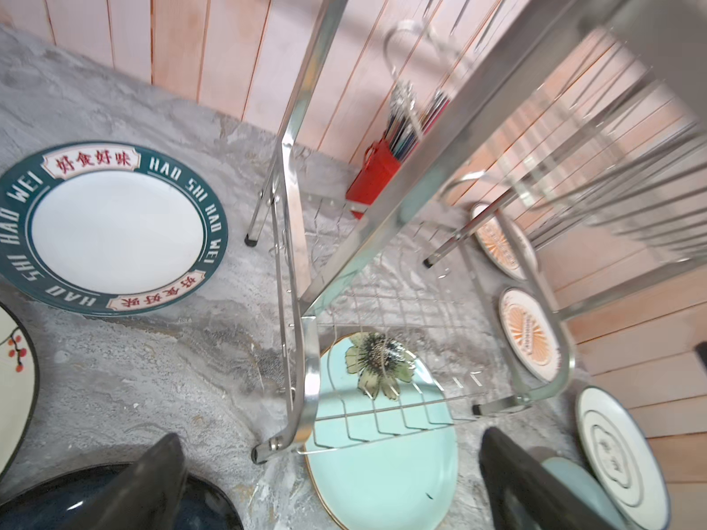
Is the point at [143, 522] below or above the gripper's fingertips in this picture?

below

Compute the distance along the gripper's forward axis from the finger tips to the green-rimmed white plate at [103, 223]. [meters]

0.246

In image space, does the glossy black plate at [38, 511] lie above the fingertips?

no

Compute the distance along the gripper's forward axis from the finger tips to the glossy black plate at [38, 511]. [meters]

0.053

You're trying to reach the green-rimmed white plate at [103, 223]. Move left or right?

left

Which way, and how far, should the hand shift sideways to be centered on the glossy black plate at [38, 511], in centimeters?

left: 19.4

